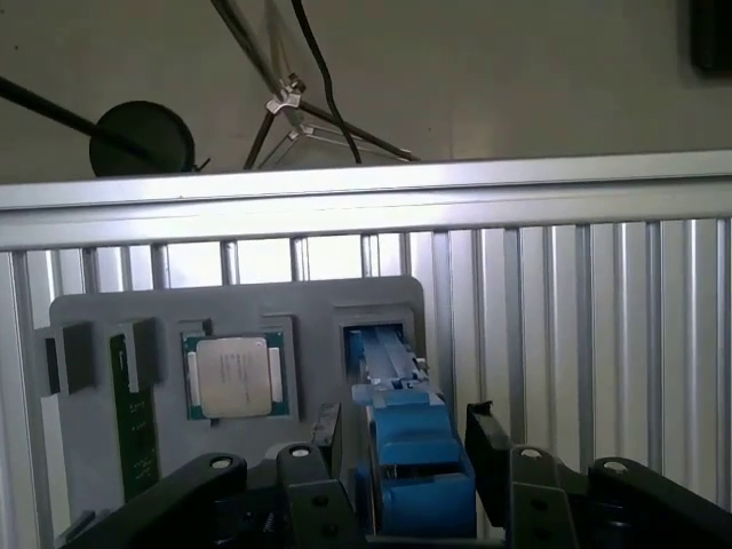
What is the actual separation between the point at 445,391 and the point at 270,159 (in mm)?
829

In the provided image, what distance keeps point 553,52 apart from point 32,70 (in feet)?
3.99

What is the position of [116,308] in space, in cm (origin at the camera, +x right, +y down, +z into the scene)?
(-13.8, 1.5, 24.8)

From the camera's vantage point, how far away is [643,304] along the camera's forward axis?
25.8 cm

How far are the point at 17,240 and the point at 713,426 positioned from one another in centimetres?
41.3

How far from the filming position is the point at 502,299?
257 millimetres

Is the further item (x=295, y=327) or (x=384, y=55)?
(x=384, y=55)

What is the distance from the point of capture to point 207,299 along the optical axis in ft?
0.82

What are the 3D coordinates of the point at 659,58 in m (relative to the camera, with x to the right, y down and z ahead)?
(0.686, -0.518, 1.044)

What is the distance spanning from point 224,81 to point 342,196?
3.068 feet

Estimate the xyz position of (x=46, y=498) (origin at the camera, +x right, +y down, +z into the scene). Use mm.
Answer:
(-182, 124, 255)

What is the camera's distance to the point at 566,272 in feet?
0.84

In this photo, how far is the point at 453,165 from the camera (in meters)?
0.25

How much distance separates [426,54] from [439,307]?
3.151 ft

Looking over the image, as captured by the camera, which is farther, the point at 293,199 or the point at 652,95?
the point at 652,95

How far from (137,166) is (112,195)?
33.40 inches

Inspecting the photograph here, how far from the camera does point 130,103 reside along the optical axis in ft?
3.26

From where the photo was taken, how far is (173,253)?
25.5cm

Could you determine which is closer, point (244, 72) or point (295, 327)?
point (295, 327)

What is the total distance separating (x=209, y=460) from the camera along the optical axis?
108mm

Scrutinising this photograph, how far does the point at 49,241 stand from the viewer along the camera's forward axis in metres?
0.25
